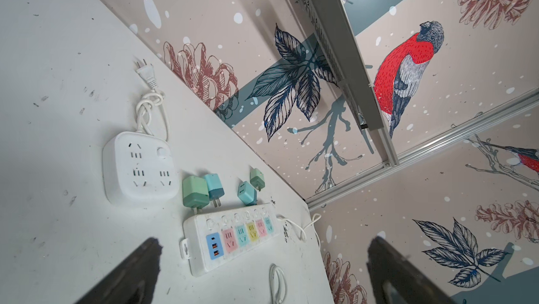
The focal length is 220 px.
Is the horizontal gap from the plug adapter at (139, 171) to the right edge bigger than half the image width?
yes
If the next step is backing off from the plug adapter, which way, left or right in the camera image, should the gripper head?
right
